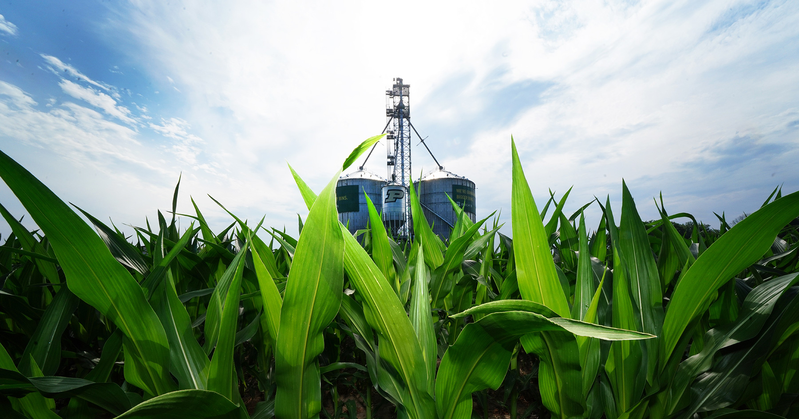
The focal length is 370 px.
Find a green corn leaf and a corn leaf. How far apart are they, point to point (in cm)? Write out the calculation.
Green corn leaf: pixel (641, 276), depth ≈ 83.6 cm
Corn leaf: pixel (533, 248), depth ≈ 81.3 cm
Offset across the image ≈ 25.9 cm
Depth offset = 83.6 - 81.3 = 2.3 cm
Distance = sqrt(offset across the image^2 + depth offset^2) = sqrt(25.9^2 + 2.3^2) = 26.0 cm
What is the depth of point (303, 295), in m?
0.797
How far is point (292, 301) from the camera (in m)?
0.796
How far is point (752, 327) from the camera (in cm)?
81.4
